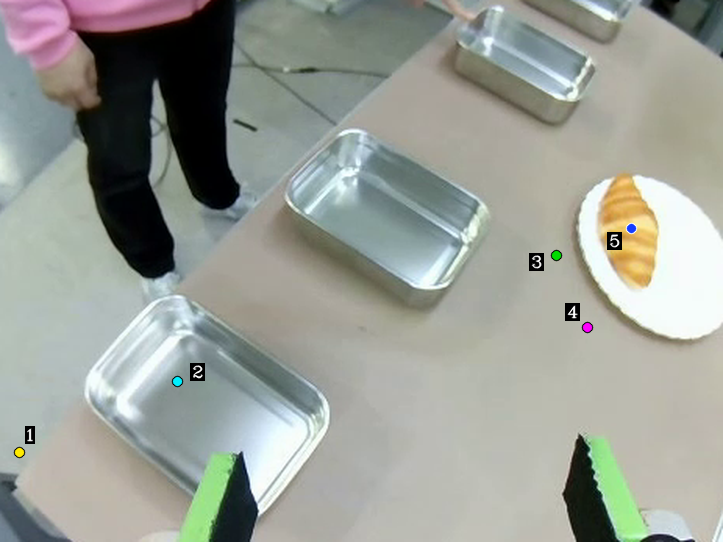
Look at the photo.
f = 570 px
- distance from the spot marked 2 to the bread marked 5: 499 millimeters
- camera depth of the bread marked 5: 583 millimeters
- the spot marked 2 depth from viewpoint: 481 millimeters
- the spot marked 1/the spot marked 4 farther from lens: the spot marked 1
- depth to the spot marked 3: 602 millimeters
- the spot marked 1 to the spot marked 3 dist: 1394 millimeters
